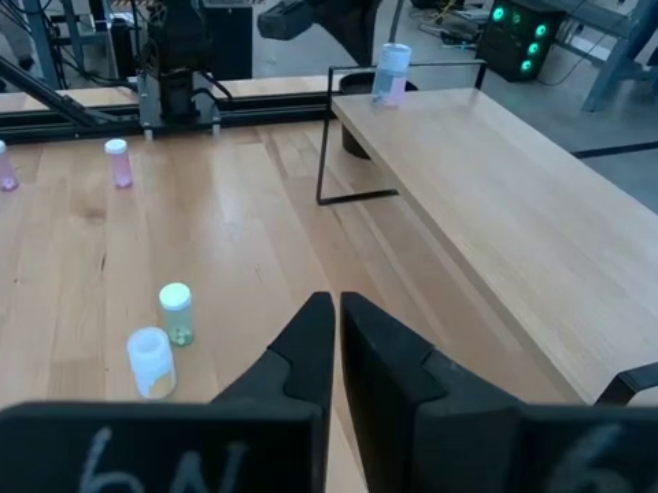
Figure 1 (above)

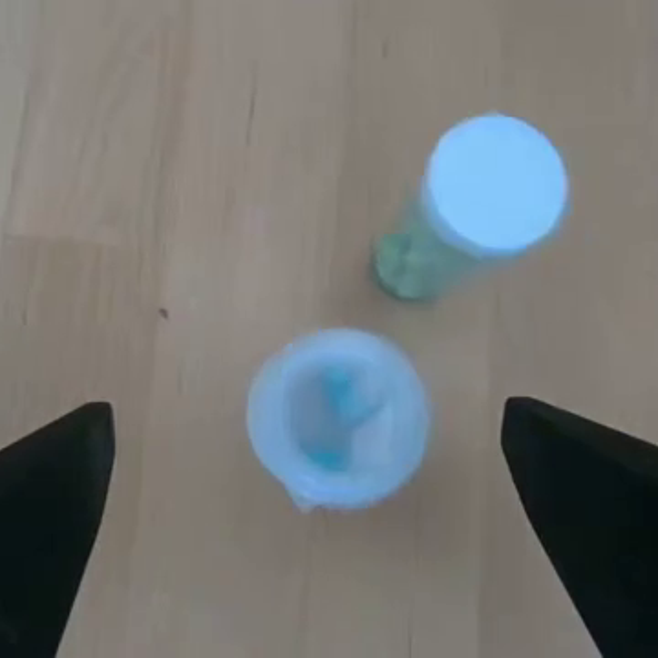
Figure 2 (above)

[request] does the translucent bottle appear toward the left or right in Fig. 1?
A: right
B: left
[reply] B
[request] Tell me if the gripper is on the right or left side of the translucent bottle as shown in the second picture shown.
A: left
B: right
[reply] A
